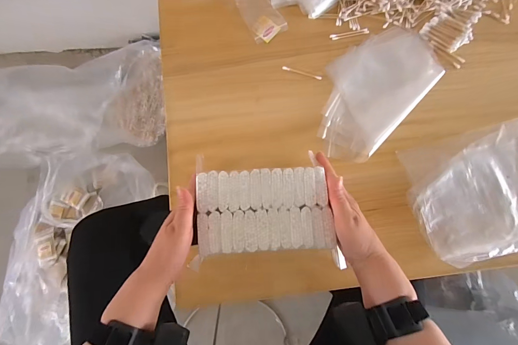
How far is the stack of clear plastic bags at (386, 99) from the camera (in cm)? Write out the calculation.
Endpoints: (427, 44), (328, 155)
Physical span ≈ 27.0 cm
Span in the image = sqrt((427 - 328)^2 + (155 - 44)^2) = 149 px
Focal length ≈ 290 px
Depth = focal length * physical span / span in the image = 290 * 27.0 / 149 = 52.6 cm
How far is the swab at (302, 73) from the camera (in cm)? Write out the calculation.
Endpoints: (281, 67), (322, 78)
Physical span ≈ 7.7 cm
Span in the image = sqrt((322 - 281)^2 + (78 - 67)^2) = 42 px
Depth = focal length * physical span / span in the image = 290 * 7.7 / 42 = 53.2 cm
